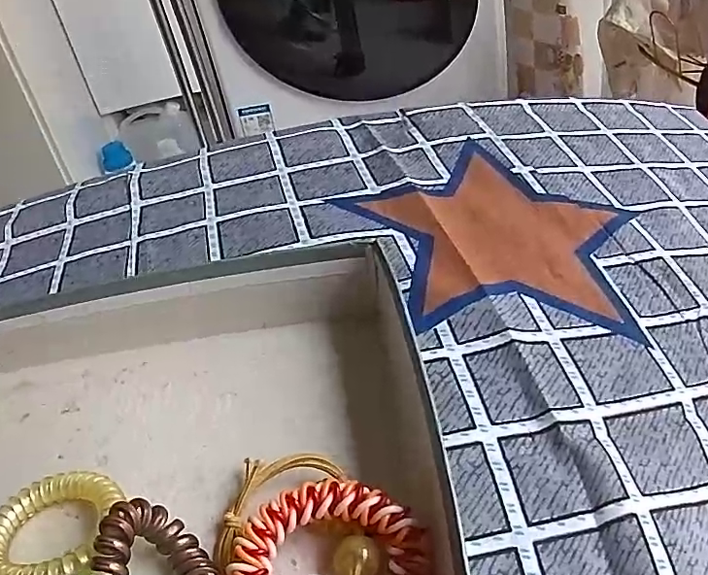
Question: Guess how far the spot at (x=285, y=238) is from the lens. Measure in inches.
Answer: Somewhere near 11.3 inches.

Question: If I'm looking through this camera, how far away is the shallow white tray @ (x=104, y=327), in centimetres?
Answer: It's roughly 22.8 centimetres from the lens.

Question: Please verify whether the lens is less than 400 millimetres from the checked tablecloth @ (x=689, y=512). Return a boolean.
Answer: true

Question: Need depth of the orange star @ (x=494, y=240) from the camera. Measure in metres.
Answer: About 0.279 metres.

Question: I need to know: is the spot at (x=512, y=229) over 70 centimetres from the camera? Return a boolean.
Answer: false

